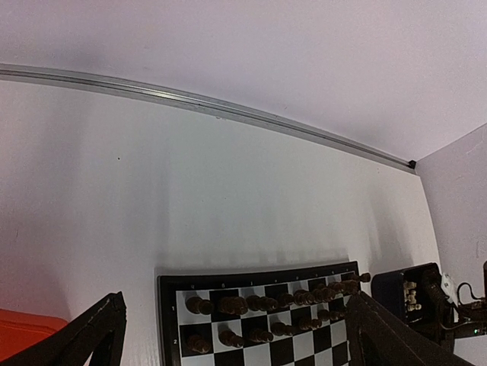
(1) For this frame, decide whether the end effector is aligned with the board @ 163,305 to within 5 cm.
A) Yes
B) No
Solution: B
(2) Operator question: is the black figures @ 266,305 on the right of the gripper?
A) Yes
B) No
Solution: A
(3) Depth of the black figures @ 266,305 from the viewer?
A) 22 cm
B) 34 cm
C) 14 cm
Solution: A
